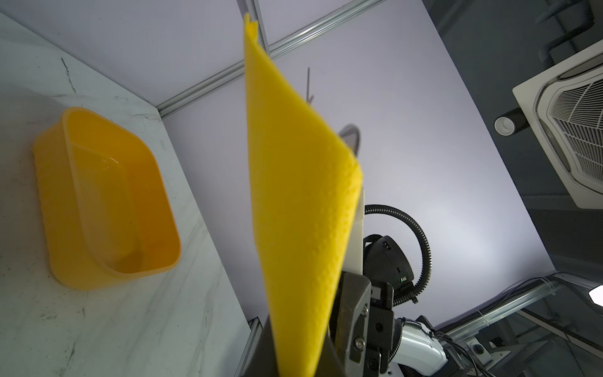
The Euclidean distance from the gripper fingertips to the orange plastic tub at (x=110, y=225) is 38.7 centimetres.
